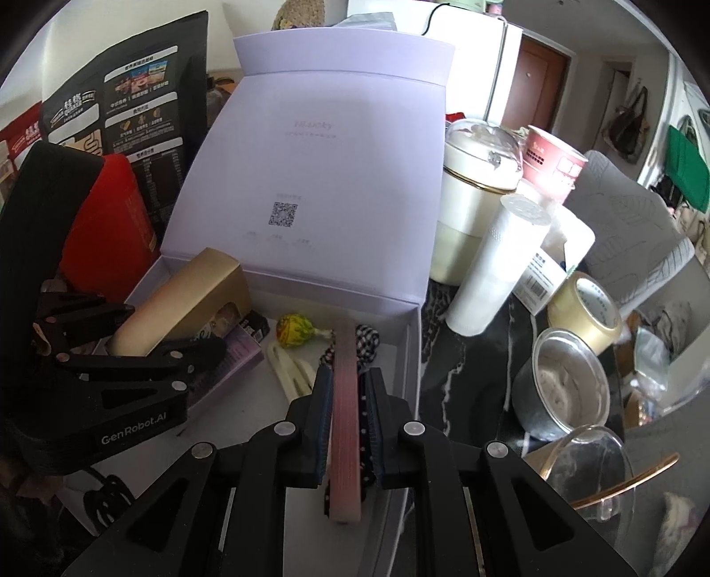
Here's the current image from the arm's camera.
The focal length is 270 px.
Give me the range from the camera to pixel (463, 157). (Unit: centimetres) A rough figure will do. 18 centimetres.
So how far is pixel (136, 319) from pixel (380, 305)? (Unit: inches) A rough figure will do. My estimate is 6 inches.
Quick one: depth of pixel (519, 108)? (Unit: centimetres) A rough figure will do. Somewhere near 216 centimetres.
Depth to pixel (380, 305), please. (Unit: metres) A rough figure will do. 0.19 metres or so.
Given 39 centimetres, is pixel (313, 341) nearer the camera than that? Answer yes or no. Yes
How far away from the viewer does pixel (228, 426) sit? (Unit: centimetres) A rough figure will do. Somewhere near 17 centimetres.
